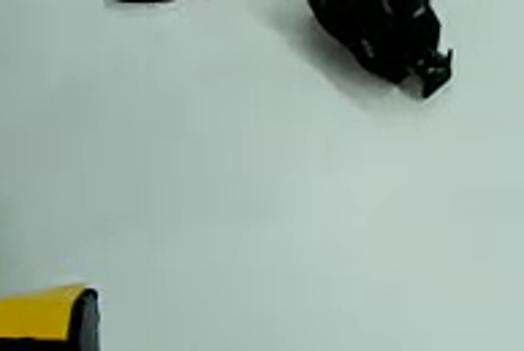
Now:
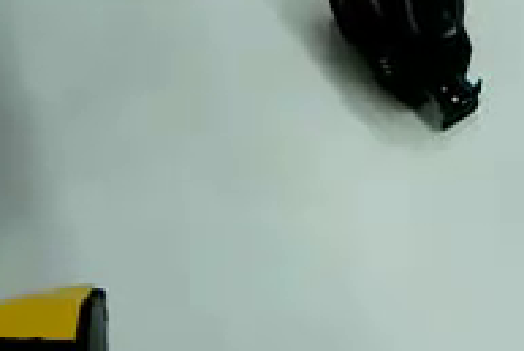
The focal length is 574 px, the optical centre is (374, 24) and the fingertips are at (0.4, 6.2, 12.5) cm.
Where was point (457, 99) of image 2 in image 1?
[433, 69]
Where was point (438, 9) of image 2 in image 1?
out of view
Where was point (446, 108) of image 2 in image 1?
[424, 79]
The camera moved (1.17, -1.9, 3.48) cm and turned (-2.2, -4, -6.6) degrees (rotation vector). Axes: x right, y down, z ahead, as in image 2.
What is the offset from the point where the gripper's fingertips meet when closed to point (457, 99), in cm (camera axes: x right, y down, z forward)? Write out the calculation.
In image 1: (433, 69)
Lens distortion: small
With the camera's turn undone = (433, 69) rotated by (2.2, 4, 6.6) degrees = (469, 56)
Shift in y = 56 - 99 = -43 px
Pixels from centre = 56 - 24 = 32 px
Depth = (focal length * move down - pixels from centre * move ahead) / shift = (574 * (-1.9) - 32 * 3.48) / (-43) = (-1090.6 - 111.36) / (-43) = -1201.96 / (-43) = 28.0 cm
Right of the camera = (x - centre x) * depth / focal length = (457 - 374) * 28.0 / 574 = 4.0 cm
Down from the camera = (y - centre y) * depth / focal length = (99 - 24) * 28.0 / 574 = 3.7 cm
From the fingertips = (right, down, depth) - fingertips = (4.0, 3.7, 28.0) - (0.4, 6.2, 12.5) = (3.6, -2.5, 15.5) cm
Between the fingers? no
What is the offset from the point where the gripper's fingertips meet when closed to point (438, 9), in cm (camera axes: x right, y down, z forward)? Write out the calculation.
In image 1: out of view, so can't triangulate
Depth by eye: about 26.6 cm
Right of the camera = (x - centre x) * depth / focal length = (438 - 374) * 26.6 / 574 = 3.0 cm
Down from the camera = (y - centre y) * depth / focal length = (9 - 24) * 26.6 / 574 = -0.7 cm
From the fingertips = (right, down, depth) - fingertips = (3.0, -0.7, 26.6) - (0.4, 6.2, 12.5) = (2.6, -6.9, 14.1) cm
Between the fingers? no
